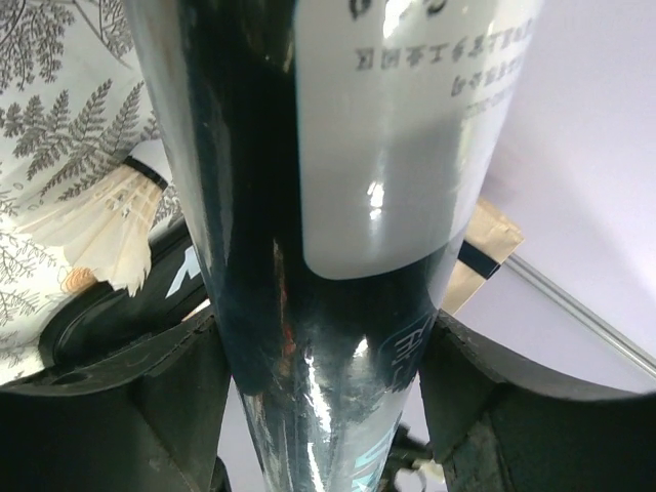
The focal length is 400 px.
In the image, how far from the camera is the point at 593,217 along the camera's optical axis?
718 millimetres

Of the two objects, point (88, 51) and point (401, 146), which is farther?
point (88, 51)

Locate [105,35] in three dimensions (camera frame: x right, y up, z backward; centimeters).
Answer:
(-9.9, 9.5, -17.4)

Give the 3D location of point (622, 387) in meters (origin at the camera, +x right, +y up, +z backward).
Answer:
(0.666, -0.314, -0.898)

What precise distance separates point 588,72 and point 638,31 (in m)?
0.074

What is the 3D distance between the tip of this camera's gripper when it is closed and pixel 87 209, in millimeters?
130

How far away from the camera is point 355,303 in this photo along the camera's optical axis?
8.0 cm

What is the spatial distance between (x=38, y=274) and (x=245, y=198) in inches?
9.16

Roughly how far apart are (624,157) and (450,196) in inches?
26.86

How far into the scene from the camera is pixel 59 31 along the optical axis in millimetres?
160

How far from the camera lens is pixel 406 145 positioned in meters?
0.060

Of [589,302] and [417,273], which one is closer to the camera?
[417,273]

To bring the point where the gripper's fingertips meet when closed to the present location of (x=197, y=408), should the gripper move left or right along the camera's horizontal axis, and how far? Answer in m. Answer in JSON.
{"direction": "left", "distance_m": 0.031}

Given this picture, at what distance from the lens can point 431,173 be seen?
6.6cm

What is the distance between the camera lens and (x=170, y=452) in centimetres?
8.2

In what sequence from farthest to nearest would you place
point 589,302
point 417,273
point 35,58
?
point 589,302
point 35,58
point 417,273

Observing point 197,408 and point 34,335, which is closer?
point 197,408

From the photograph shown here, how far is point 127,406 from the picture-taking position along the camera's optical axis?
0.064 meters

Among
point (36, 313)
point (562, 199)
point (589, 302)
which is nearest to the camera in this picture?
point (36, 313)

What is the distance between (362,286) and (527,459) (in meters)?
0.039

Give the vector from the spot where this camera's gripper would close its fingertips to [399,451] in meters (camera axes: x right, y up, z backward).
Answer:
(0.081, -0.210, -0.302)

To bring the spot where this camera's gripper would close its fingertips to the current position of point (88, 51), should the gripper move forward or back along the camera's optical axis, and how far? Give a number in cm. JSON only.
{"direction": "forward", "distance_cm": 2.4}

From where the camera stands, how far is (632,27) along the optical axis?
471 mm

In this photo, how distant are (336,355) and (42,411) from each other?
5.6cm

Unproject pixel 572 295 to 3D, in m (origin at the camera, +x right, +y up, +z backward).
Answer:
(0.572, -0.108, -0.933)

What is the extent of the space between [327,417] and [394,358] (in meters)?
0.027

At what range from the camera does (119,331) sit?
31.9 centimetres
